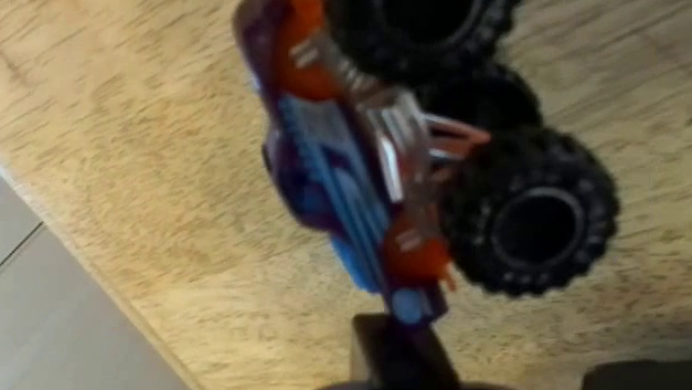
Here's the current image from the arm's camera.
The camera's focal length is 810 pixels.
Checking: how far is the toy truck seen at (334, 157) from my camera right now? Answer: Its depth is about 13.8 cm.
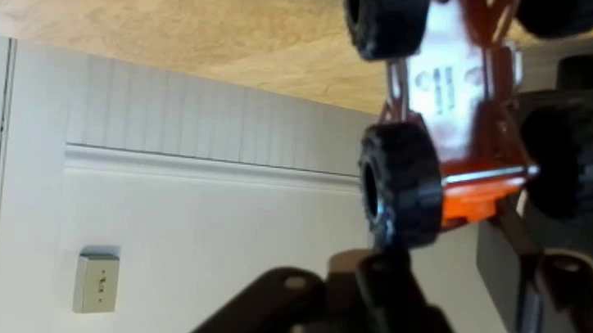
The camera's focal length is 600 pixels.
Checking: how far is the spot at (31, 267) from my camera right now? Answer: Its depth is about 118.9 cm.
